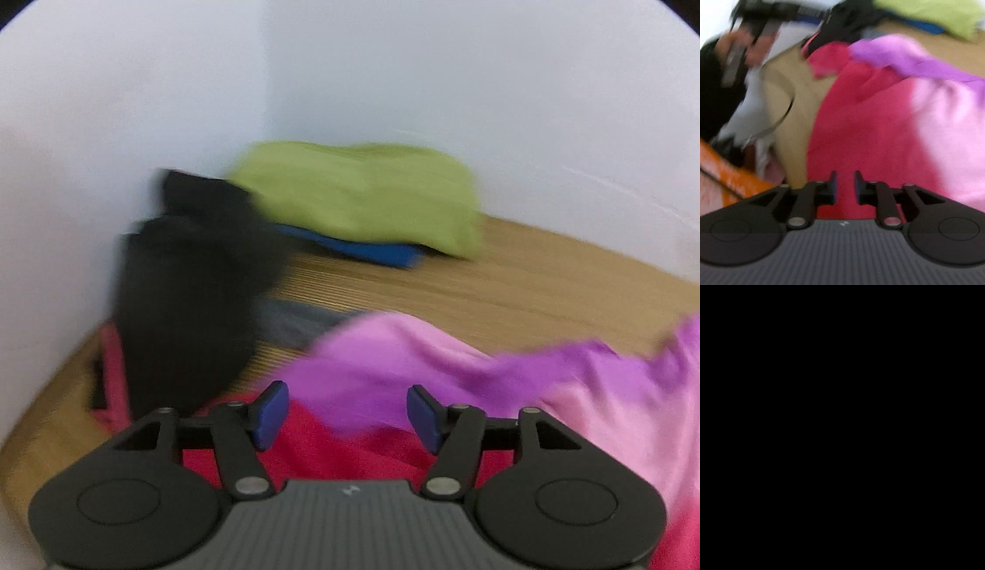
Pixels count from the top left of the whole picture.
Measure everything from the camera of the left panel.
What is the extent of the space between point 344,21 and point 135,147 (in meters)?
0.444

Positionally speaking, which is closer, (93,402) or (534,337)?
(93,402)

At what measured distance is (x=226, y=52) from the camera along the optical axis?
0.435 m

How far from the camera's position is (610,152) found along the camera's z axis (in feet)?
1.518

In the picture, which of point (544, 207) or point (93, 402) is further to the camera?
point (544, 207)

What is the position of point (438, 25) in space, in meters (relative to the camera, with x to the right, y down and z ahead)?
(0.158, -0.498, 0.429)

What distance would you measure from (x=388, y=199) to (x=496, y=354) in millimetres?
261

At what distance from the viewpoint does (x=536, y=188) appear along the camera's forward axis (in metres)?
0.578

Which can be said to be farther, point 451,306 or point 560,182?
point 560,182

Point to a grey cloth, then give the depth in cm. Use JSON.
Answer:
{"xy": [302, 320], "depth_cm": 35.5}

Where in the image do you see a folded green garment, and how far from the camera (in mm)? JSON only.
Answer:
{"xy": [363, 193], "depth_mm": 462}

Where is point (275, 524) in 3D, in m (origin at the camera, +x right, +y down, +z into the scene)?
(-0.013, 0.039, 0.045)

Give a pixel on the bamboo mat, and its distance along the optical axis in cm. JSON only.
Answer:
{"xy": [547, 281], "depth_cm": 45.2}

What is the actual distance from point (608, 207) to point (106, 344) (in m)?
0.918

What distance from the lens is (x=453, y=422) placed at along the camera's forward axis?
0.308 feet

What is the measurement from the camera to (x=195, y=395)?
270 mm

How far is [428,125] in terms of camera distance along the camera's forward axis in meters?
0.565

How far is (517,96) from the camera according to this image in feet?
1.556

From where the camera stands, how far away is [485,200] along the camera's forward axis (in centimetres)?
63.0

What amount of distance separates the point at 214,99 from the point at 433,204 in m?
0.423
